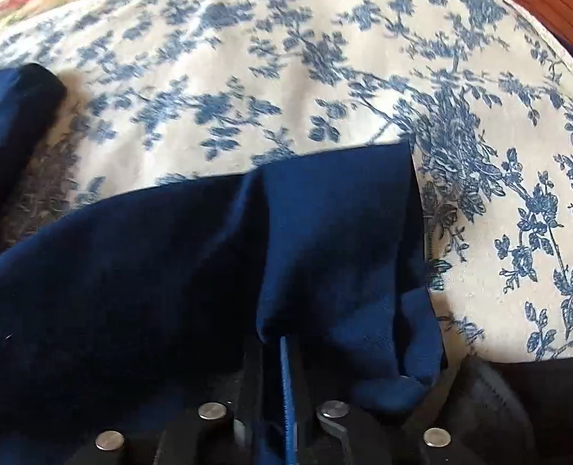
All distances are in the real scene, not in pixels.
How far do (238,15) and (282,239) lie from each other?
0.22 metres

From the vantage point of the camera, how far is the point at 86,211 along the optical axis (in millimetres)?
112

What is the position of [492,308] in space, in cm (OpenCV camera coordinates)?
(9.5, 3.2, 12.7)

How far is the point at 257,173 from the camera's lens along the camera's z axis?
0.14m

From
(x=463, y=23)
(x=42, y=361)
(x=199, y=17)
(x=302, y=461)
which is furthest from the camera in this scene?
(x=199, y=17)

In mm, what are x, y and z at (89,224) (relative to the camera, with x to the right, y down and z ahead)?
(-74, -4, 109)

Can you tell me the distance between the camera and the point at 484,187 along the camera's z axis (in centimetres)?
15.2

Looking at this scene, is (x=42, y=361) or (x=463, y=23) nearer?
(x=42, y=361)

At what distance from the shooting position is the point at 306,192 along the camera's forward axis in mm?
134

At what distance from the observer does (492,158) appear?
157mm

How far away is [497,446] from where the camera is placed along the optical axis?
79 millimetres

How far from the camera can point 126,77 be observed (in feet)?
0.66

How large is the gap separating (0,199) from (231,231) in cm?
14.9

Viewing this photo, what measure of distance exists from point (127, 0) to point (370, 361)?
40.8cm

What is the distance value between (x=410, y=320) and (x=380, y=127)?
10.3 cm

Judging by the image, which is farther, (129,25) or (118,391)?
(129,25)

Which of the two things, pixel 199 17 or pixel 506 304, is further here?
pixel 199 17

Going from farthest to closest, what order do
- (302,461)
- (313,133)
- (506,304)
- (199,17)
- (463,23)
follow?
(199,17) > (463,23) > (313,133) > (506,304) > (302,461)

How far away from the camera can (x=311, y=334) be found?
121mm

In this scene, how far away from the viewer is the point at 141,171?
15.8 cm

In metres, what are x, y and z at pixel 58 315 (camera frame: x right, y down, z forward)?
(-0.083, 0.029, 0.097)

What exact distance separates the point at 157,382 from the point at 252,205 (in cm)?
8.1

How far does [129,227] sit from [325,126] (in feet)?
0.37
